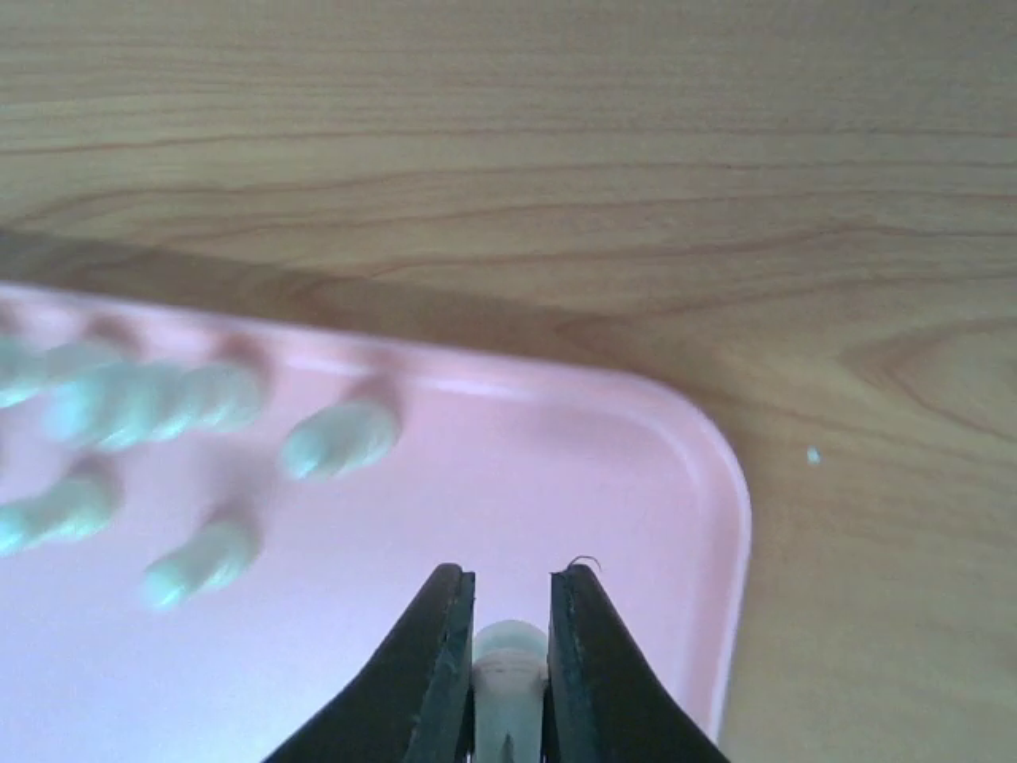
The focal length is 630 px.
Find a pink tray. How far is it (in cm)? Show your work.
Location: (528, 468)
Edge pixels: (116, 522), (749, 522)
Size in pixels = 749 − 116 = 633 px
Physical size ≈ 16.1 cm
Depth = focal length × physical size ÷ size in pixels = 630 × 16.1 ÷ 633 = 16.0 cm
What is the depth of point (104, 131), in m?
0.166
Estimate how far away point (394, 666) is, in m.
0.060
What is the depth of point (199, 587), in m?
0.142
